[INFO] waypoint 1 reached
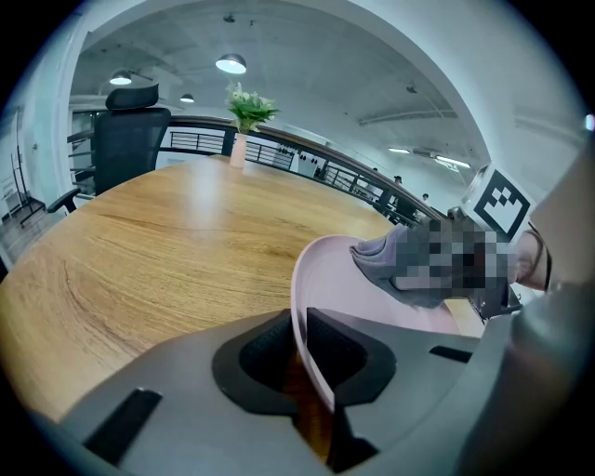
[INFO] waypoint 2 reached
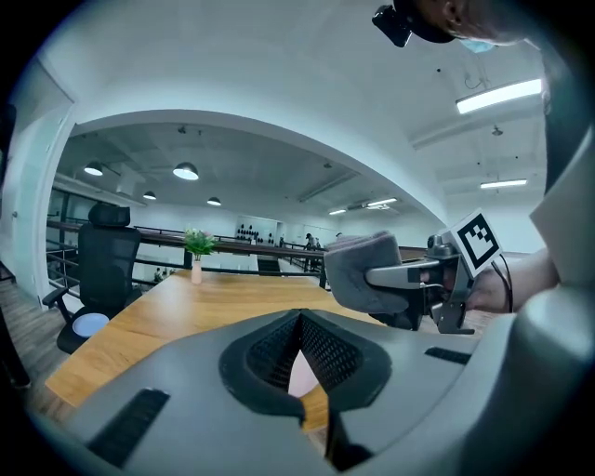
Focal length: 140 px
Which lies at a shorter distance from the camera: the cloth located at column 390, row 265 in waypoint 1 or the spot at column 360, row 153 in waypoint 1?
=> The cloth located at column 390, row 265 in waypoint 1
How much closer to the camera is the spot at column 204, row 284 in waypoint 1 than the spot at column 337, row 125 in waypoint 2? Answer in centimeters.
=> 130.7cm
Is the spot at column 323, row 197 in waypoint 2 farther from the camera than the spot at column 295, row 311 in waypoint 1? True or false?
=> True
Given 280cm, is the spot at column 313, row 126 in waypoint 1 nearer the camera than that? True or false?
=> False
